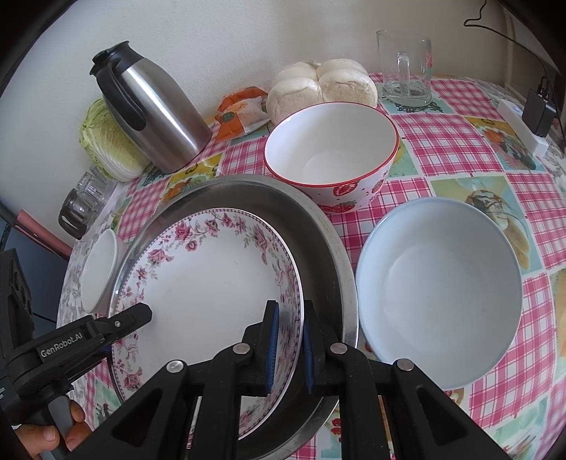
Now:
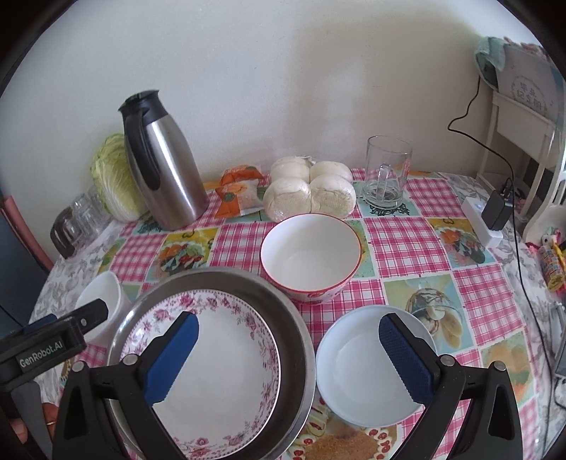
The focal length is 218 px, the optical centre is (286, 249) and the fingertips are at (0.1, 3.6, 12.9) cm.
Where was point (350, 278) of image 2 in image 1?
[388, 169]
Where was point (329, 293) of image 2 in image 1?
[364, 188]
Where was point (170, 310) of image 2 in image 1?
[165, 248]
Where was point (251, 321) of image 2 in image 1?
[260, 237]
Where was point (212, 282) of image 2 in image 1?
[211, 202]
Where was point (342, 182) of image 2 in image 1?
[355, 73]
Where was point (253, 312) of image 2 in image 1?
[261, 222]
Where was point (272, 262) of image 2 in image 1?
[284, 164]
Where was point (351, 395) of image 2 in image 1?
[414, 340]
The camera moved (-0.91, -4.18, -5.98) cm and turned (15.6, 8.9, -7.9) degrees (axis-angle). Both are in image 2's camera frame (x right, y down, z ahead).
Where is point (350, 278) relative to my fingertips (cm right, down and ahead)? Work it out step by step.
Same point in image 1: (388, 169)
Lens distortion: too large to triangulate
Estimated depth: about 21.4 cm
Right of the camera: about 6.5 cm
Down from the camera: about 3.0 cm
From the fingertips = (right, down, depth) - fingertips = (6.5, 3.0, 21.4) - (0.1, 3.6, 12.9) = (6.4, -0.6, 8.5) cm
Between the fingers? no
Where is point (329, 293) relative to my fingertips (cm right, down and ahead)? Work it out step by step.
Same point in image 1: (364, 188)
Lens distortion: too large to triangulate
Estimated depth: about 21.7 cm
Right of the camera: about 4.4 cm
Down from the camera: about 4.5 cm
From the fingertips = (right, down, depth) - fingertips = (4.4, 4.5, 21.7) - (0.1, 3.6, 12.9) = (4.3, 0.9, 8.8) cm
Between the fingers? no
